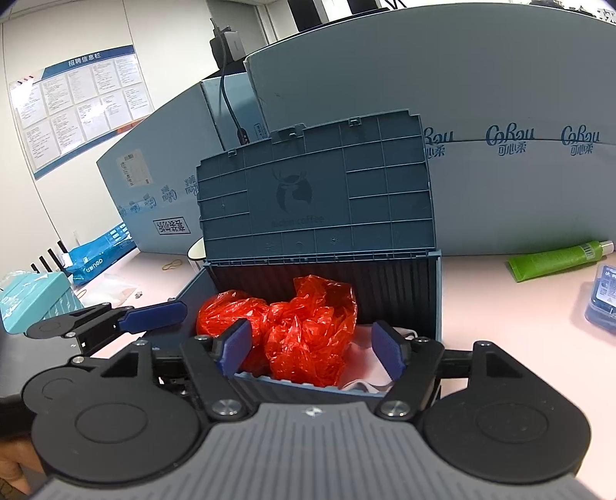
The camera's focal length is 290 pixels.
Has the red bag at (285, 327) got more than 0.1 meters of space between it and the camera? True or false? True.
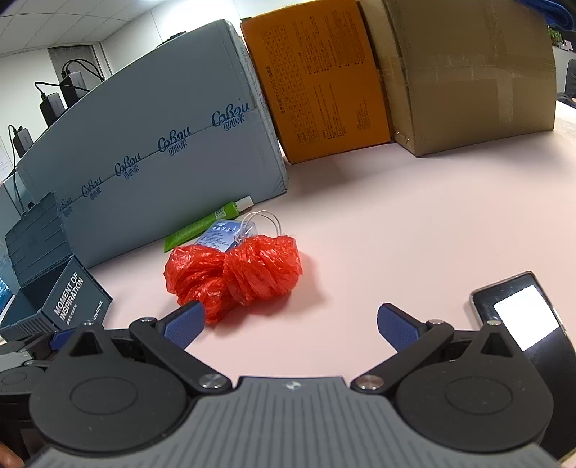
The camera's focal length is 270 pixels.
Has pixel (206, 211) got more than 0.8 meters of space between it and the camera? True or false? False.
